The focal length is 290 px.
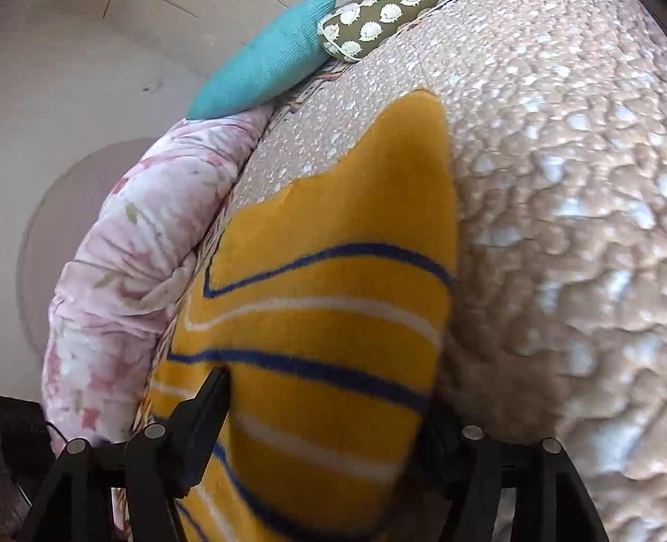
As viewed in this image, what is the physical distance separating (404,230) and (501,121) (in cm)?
11.1

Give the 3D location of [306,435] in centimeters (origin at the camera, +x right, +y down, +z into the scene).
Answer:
(-0.8, 5.2, 8.2)

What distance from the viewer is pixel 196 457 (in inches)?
2.70

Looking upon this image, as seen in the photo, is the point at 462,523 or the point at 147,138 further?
the point at 147,138

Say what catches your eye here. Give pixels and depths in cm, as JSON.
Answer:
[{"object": "teal pillow", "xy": [264, 76], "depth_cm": 51.9}]

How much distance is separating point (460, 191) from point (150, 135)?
1.84 metres

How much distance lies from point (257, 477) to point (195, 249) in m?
0.61

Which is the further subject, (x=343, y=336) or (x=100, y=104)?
(x=100, y=104)

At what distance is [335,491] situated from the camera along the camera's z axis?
0.07m

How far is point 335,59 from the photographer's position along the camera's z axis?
0.60 m

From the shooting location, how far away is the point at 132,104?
1286 millimetres

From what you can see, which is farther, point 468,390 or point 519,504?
point 468,390

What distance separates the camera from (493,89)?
0.15 m

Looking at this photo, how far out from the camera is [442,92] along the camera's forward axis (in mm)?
197

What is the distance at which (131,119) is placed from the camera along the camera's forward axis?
50.09 inches

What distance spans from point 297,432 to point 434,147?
135 millimetres

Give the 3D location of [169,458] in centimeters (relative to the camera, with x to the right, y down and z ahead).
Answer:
(-4.6, 5.3, 6.1)

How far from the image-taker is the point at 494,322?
0.10m
